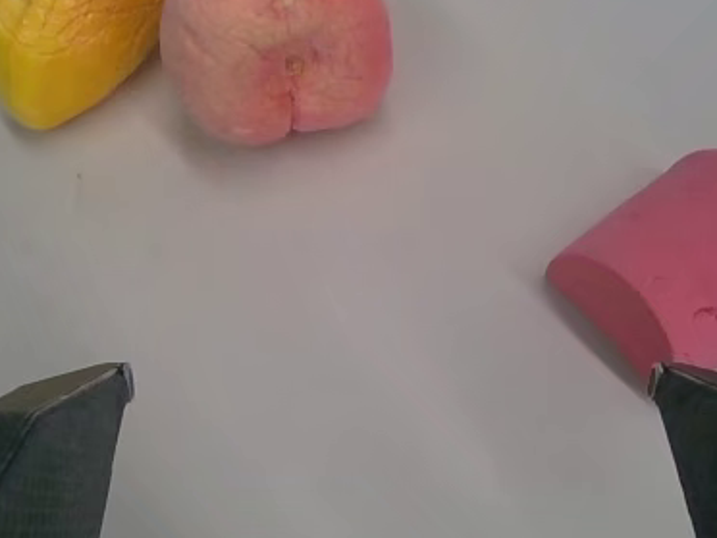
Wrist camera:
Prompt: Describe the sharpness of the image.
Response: Slightly soft and blurry

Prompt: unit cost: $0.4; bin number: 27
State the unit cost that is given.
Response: $0.4

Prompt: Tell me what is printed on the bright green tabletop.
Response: The tabletop isn't bright green but a plain pale grey, and no print is visible on it.

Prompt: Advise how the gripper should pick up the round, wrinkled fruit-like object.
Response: Center the jaws around its widest part and close them gently so its wrinkled skin isn't damaged.

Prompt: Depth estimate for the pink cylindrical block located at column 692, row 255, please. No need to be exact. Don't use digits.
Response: One hundred eighty millimetres

